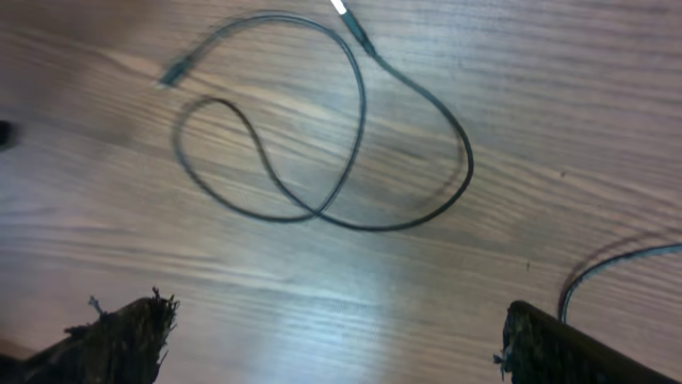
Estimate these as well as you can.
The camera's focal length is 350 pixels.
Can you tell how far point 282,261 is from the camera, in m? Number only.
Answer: 0.322
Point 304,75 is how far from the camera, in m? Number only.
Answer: 0.278
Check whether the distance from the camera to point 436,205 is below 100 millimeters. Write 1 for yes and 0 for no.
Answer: 0
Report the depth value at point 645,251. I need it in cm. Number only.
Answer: 27.1
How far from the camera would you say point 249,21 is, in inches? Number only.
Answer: 10.8
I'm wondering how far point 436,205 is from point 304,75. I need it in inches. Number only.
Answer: 6.0
